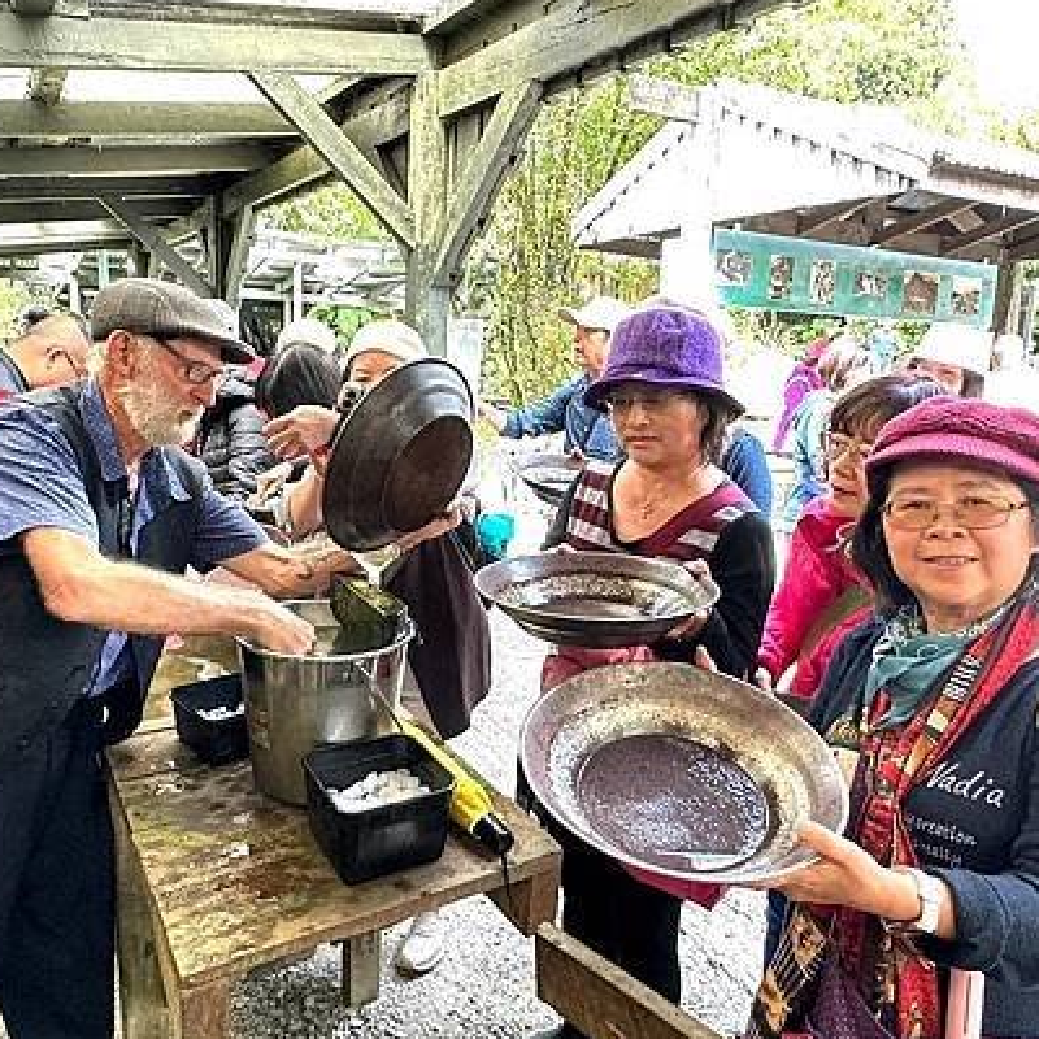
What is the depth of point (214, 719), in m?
1.759
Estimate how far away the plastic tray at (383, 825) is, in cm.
137.9
